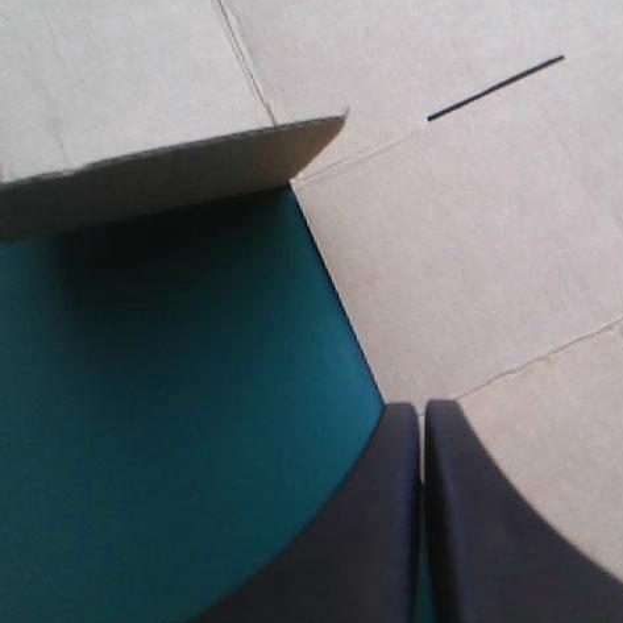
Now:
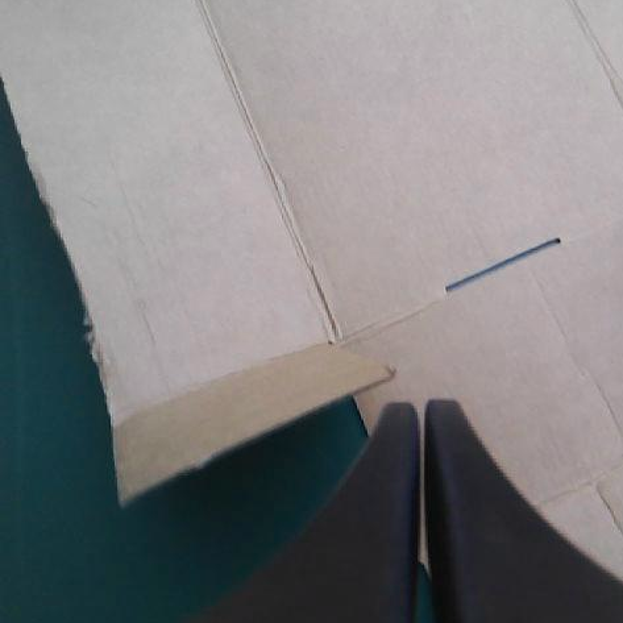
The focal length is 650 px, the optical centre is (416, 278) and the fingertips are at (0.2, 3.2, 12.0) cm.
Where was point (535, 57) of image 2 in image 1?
out of view
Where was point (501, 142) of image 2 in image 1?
out of view
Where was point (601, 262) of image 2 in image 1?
[614, 77]
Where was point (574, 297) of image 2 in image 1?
[584, 116]
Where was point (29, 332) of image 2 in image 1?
out of view
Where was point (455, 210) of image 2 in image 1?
[438, 34]
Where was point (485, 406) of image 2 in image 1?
[477, 244]
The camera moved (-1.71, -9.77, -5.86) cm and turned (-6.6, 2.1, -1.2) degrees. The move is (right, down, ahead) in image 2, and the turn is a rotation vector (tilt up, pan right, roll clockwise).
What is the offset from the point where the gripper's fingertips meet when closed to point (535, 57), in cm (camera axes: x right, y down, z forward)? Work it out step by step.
Same point in image 1: out of view, so can't triangulate
Depth by eye ~ 32.8 cm
Right of the camera = (x - centre x) * depth / focal length = (535 - 416) * 32.8 / 650 = 6.0 cm
Down from the camera = (y - centre y) * depth / focal length = (57 - 278) * 32.8 / 650 = -11.2 cm
Offset = (right, down, depth) - fingertips = (6.0, -11.2, 32.8) - (0.2, 3.2, 12.0) = (5.8, -14.4, 20.8) cm
Would the fingertips close on that exact spot? no
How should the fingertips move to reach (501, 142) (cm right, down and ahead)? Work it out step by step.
Same point in image 1: out of view, so can't triangulate
Depth by eye ~ 32.0 cm
Right of the camera = (x - centre x) * depth / focal length = (501 - 416) * 32.0 / 650 = 4.2 cm
Down from the camera = (y - centre y) * depth / focal length = (142 - 278) * 32.0 / 650 = -6.7 cm
Offset = (right, down, depth) - fingertips = (4.2, -6.7, 32.0) - (0.2, 3.2, 12.0) = (4.0, -9.9, 20.0) cm
Would the fingertips close on that exact spot? no
